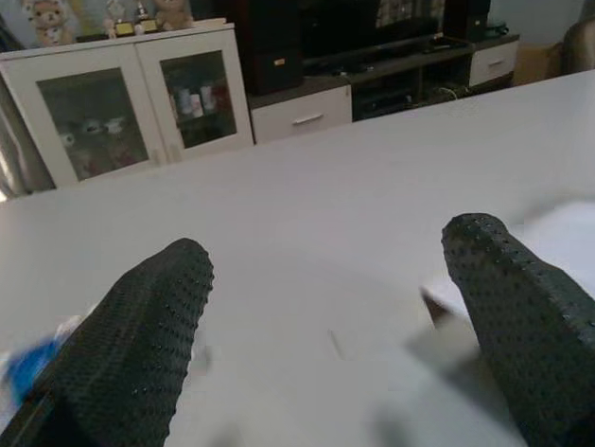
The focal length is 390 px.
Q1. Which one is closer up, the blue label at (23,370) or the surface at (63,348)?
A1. the surface at (63,348)

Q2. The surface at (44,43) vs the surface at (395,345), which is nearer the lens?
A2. the surface at (395,345)

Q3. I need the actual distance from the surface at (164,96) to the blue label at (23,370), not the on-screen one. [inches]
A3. roughly 44.1 inches

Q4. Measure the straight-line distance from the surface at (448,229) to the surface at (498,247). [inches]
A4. roughly 0.8 inches

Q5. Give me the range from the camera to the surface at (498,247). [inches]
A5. roughly 3.0 inches

